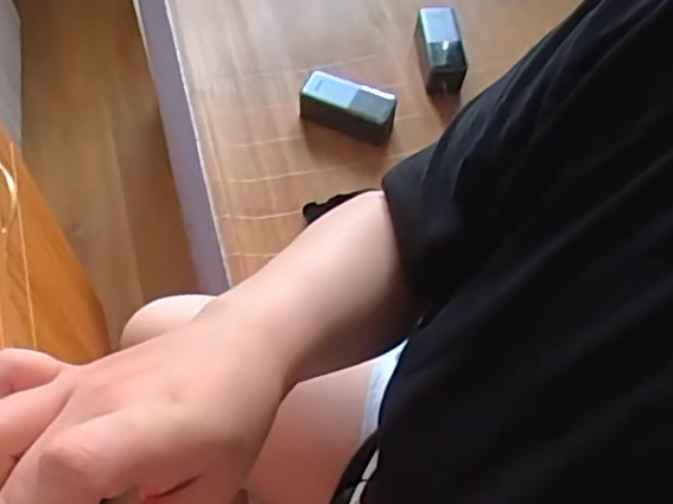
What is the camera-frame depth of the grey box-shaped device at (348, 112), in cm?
101.9
